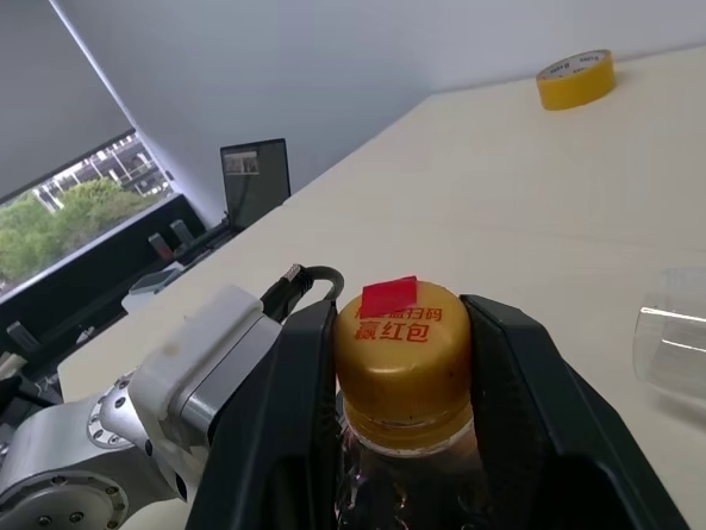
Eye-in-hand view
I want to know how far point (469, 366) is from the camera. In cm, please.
8.8 cm.
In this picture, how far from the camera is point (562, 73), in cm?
55.9 cm.
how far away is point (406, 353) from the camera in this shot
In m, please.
0.084 m.
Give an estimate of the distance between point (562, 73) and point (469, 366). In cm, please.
57.9 cm.
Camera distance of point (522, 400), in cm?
6.5 cm.
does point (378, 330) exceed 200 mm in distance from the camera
No.
